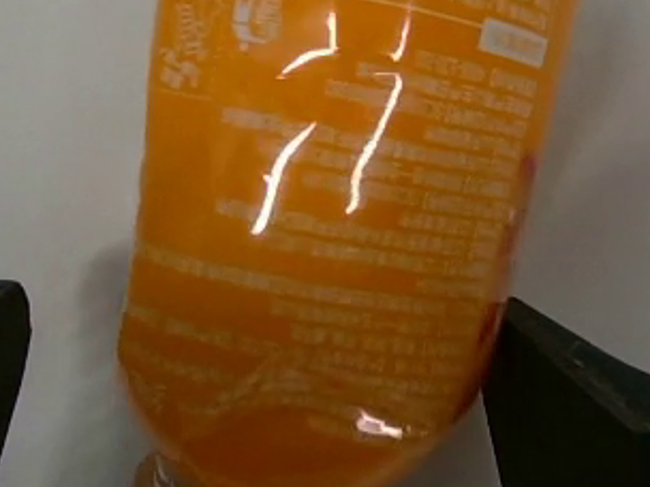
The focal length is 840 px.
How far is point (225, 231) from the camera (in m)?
0.108
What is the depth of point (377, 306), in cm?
11.0
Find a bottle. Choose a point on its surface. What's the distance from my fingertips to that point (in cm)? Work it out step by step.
Where the fingertips would meet: at (247, 311), depth ≈ 14.9 cm
Bottle: at (364, 26), depth ≈ 10.4 cm
Forward = object depth - fingertip depth = 10.4 - 14.9 = -4.5 cm
Right of the fingertips ≈ 1.6 cm
Down from the fingertips ≈ -4.0 cm
Distance = √(forward² + right² + down²) = √((-4.5)² + 1.6² + (-4.0)²) = 6.2 cm
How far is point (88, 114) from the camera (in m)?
0.179
